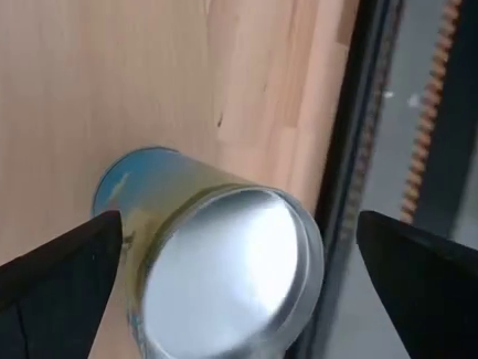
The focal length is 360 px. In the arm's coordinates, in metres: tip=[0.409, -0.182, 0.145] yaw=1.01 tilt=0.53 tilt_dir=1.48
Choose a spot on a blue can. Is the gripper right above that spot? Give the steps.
Blue can: pixel (214, 250)
Going straight down, the gripper lands at: (215, 208)
Offset right in the image ≈ 0.000 m
Offset up in the image ≈ -0.015 m
Image right, in the arm's axes = (cos(yaw), sin(yaw)) = (cos(1.01), sin(1.01)) = (0.532, 0.847)
Image up, in the arm's axes = (-sin(yaw), cos(yaw)) = (-0.847, 0.532)
Move = offset right · image right + offset up · image up = 0.000 · (0.532, 0.847) + (-0.015) · (-0.847, 0.532) = (0.013, -0.008) m
New position = tip + move = (0.409, -0.182) + (0.013, -0.008) = (0.422, -0.190) m
Length of the move = √(0.013² + (-0.008)²) = 0.015 m
Lined up (within 0.02 m)? 0.015 < 0.02, so yes
